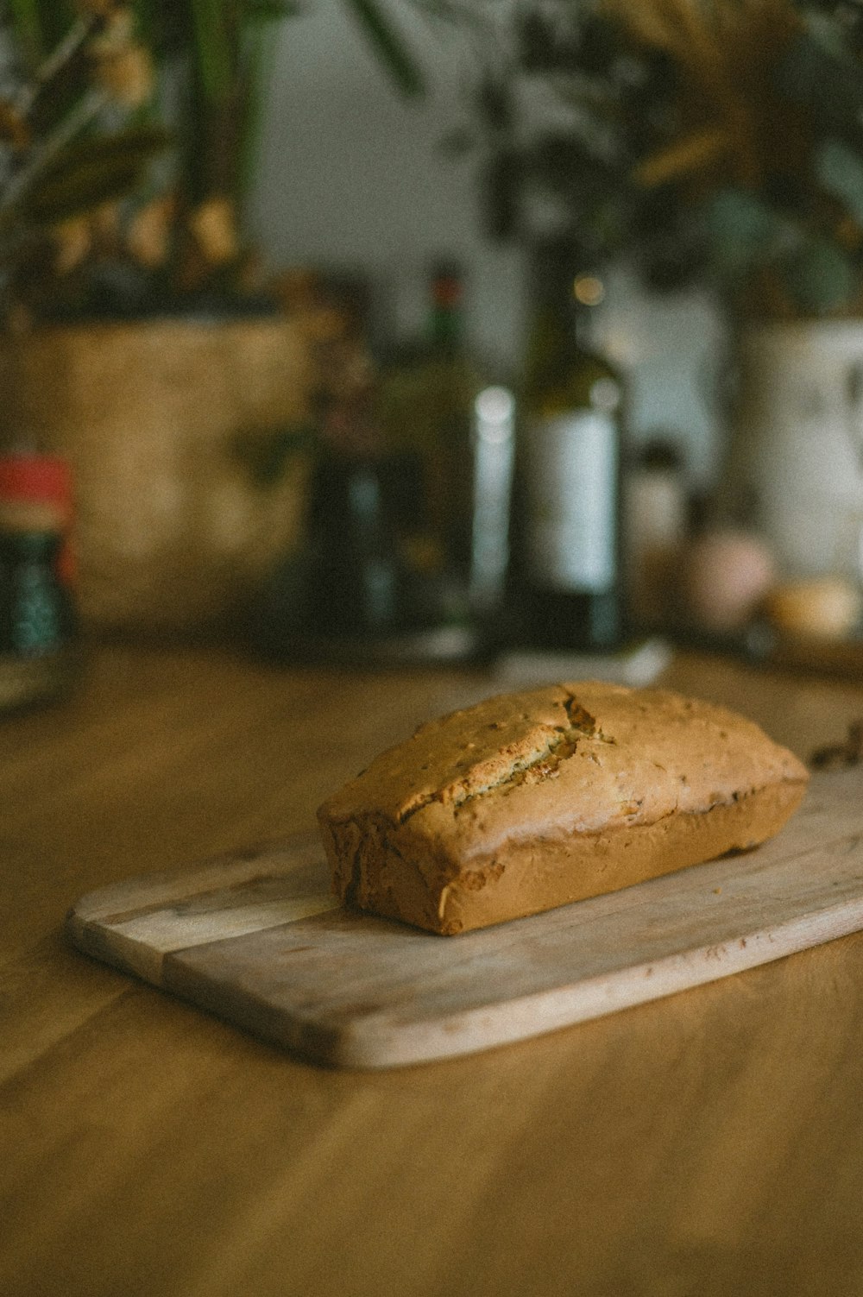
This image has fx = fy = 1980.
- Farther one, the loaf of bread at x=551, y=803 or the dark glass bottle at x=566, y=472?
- the dark glass bottle
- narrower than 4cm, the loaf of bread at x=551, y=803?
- nope
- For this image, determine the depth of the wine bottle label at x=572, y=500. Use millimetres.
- about 1372mm
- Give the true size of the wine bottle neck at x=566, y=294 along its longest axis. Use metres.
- about 0.077m
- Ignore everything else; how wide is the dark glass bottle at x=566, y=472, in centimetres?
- about 6.8cm
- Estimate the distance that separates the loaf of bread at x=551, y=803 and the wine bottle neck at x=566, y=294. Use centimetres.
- about 57.9cm
